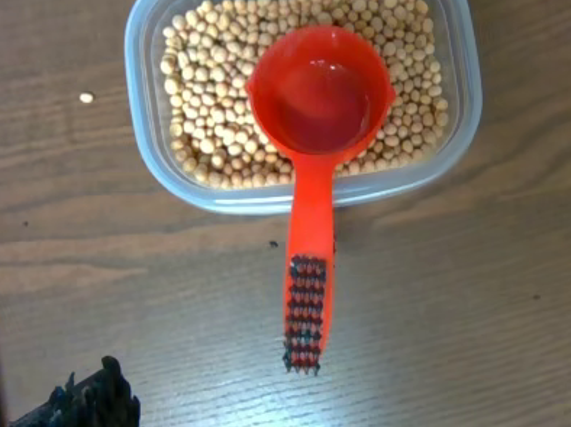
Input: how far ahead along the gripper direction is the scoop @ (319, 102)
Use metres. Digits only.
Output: 0.155
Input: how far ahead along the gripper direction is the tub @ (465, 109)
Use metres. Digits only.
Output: 0.152
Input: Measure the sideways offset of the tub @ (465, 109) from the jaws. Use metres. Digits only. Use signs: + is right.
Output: 0.053
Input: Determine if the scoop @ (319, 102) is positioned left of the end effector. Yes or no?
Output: Yes
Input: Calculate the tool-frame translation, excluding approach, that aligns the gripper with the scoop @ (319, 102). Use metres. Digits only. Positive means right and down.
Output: [-0.016, -0.030]
